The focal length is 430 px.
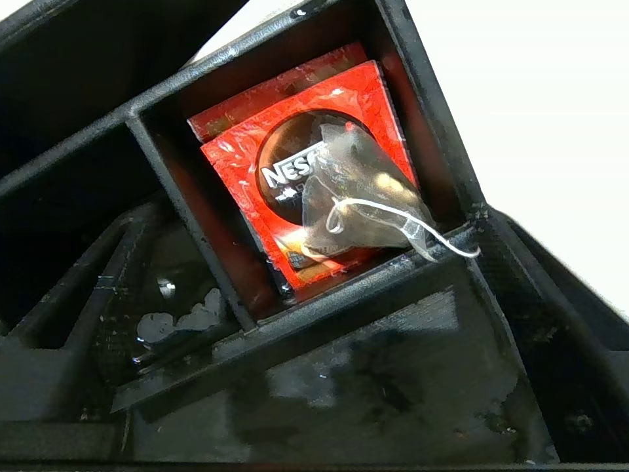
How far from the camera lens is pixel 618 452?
0.068m

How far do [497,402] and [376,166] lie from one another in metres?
0.123

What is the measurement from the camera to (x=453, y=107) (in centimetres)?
19.7

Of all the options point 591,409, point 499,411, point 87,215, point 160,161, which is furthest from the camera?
point 499,411

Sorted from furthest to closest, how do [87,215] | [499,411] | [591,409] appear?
1. [499,411]
2. [87,215]
3. [591,409]

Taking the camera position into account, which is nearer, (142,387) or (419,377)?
(142,387)

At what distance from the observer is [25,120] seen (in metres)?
0.144

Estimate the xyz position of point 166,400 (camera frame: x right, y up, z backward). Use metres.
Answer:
(-0.073, -0.081, -0.201)

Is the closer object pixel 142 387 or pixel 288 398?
pixel 142 387

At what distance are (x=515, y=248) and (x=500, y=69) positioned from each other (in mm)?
125

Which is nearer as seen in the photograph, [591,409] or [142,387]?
[591,409]

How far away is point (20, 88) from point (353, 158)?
11.2 cm

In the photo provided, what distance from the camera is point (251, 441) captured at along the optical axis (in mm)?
199

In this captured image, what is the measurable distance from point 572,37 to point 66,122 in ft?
0.708

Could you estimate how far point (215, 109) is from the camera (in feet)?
0.466

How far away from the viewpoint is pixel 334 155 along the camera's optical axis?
145 mm

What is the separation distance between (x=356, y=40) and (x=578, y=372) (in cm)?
11.5

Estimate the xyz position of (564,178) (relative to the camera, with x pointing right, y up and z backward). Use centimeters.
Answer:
(10.9, 2.5, -19.4)

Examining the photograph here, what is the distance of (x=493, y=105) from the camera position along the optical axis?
19.6 cm

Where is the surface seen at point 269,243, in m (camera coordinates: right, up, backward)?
(-0.018, -0.003, -0.170)

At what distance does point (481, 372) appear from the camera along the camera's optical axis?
0.191 m

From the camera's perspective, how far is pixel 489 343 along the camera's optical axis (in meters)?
0.191

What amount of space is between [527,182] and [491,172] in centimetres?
1.6
